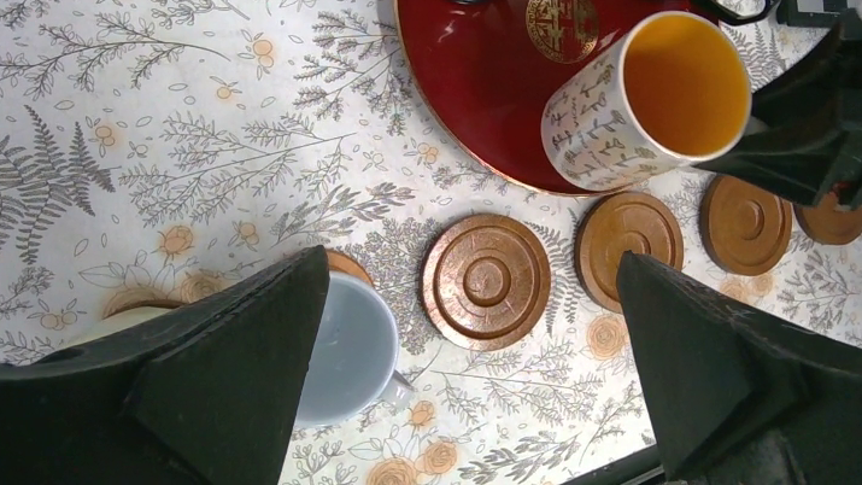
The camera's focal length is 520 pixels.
Compute the lateral displacement of the light blue cup at 352,377 from the center of the fingertips. 73 mm to the left.
How far are the fingers' ends from the dark coaster at 487,262? 271 mm.
Is the light blue cup at 352,377 still farther away than 65 mm along the line the tool tip is pointing? Reply YES or NO. NO.
